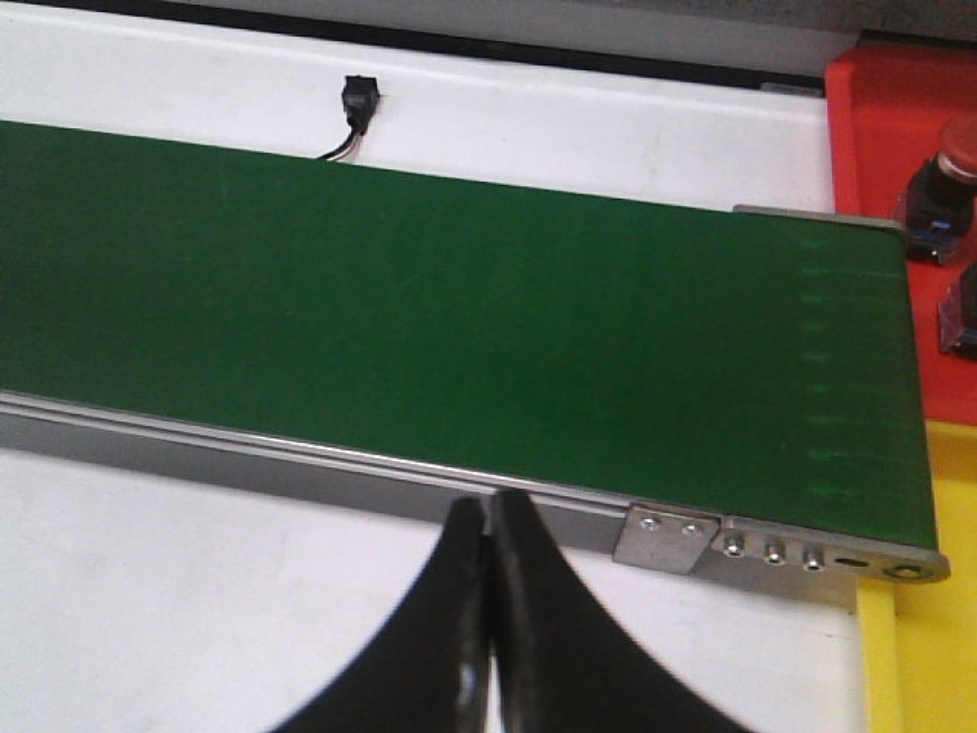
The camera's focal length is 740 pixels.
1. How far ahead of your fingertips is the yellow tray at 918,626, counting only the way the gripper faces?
15.6 centimetres
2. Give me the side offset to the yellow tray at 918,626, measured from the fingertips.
right by 18.0 centimetres
